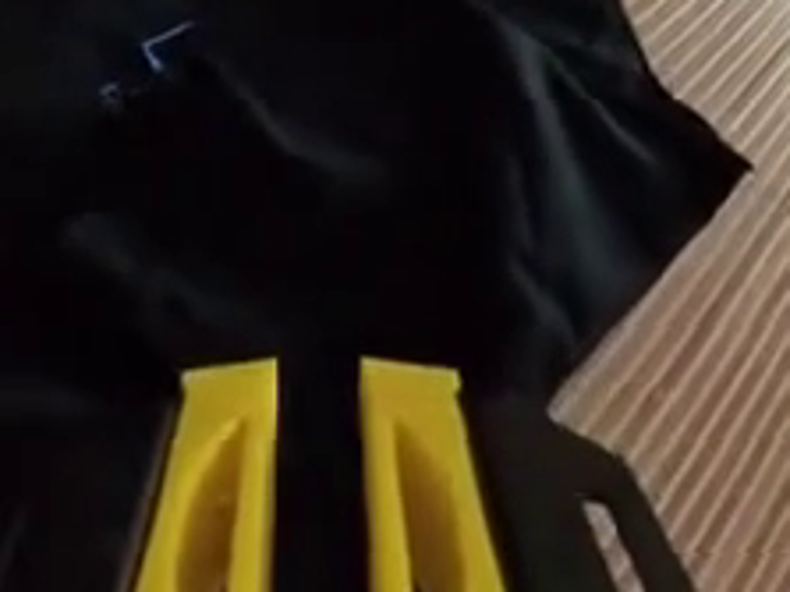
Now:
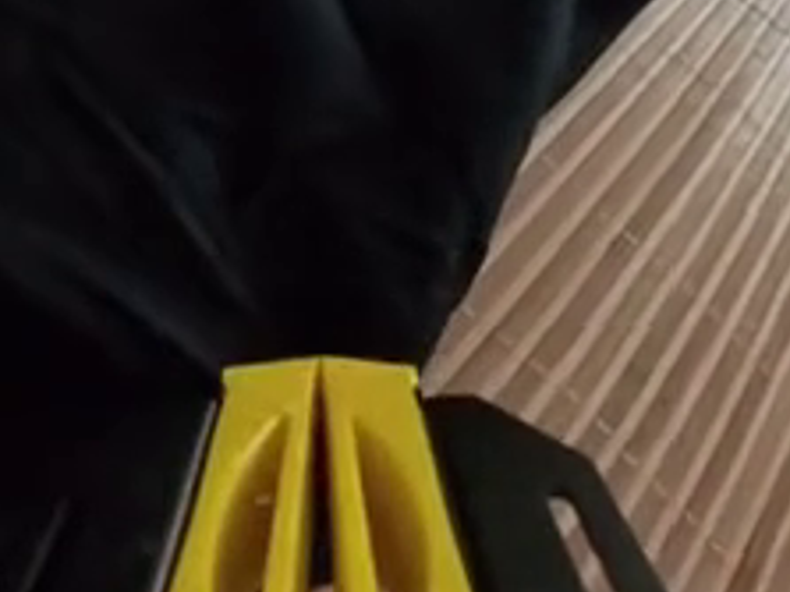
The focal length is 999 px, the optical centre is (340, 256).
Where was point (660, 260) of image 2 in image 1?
[672, 420]
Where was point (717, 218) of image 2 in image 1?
[715, 385]
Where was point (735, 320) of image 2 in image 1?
[718, 464]
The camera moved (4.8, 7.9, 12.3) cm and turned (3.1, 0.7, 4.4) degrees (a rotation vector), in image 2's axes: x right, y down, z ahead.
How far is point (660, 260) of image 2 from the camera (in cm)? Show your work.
Match in image 1: (672, 420)
Lens distortion: too large to triangulate
Depth by eye ≈ 28.0 cm
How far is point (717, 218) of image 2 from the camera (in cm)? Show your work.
Match in image 1: (715, 385)
Lens distortion: too large to triangulate
Depth by eye ≈ 29.9 cm
